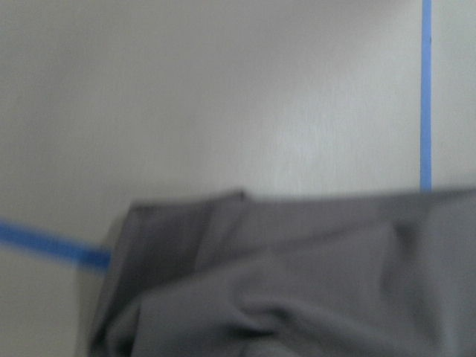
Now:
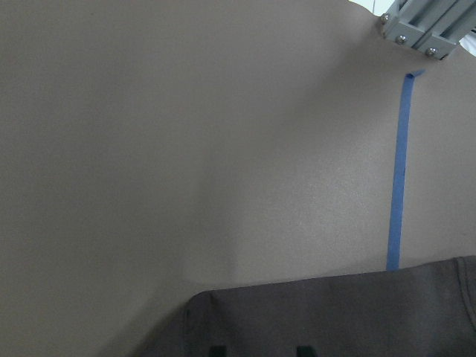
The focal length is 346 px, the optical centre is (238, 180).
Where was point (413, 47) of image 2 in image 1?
out of view
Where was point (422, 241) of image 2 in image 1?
[448, 102]
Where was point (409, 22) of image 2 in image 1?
out of view
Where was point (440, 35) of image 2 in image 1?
out of view
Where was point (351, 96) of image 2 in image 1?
out of view
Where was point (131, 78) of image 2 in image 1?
out of view
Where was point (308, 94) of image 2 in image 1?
out of view
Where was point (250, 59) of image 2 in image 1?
out of view
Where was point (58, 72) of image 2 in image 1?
out of view
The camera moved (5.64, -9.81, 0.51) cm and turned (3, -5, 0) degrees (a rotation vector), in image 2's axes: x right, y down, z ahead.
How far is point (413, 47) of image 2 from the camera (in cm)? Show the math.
Match in image 1: out of view, so can't triangulate
Depth ≈ 33.5 cm
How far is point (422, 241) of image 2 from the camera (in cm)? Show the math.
Match in image 1: (448, 102)
Lens distortion: small
With the camera's turn undone = (448, 102) rotated by (-3, 5, 0) degrees = (489, 117)
Shift in y = 117 − 241 = -124 px
Pixels from centre = 117 − 180 = -63 px
Depth = (focal length × move down − pixels from centre × move ahead) / shift = (346 × (-9.81) − (-63) × 0.51) / (-124) = (-3394.26 − (-32.13)) / (-124) = -3362.13 / (-124) = 27.1 cm
